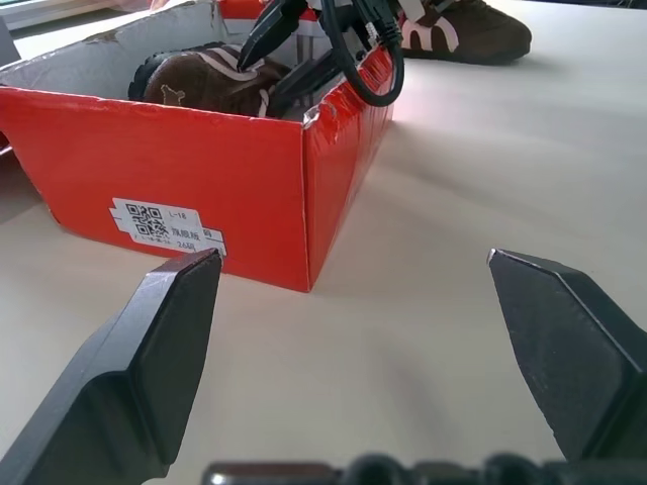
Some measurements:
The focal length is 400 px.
(1) the depth at the spot at pixel [22, 297]? Answer in a sentence.
Solution: The camera sees the spot at pixel [22, 297] at a depth of 0.178 m.
(2) the depth at the spot at pixel [627, 437]? Answer in a sentence.
Solution: The camera sees the spot at pixel [627, 437] at a depth of 0.062 m.
(3) the depth at the spot at pixel [320, 51]? Answer in a sentence.
Solution: The camera sees the spot at pixel [320, 51] at a depth of 0.275 m.
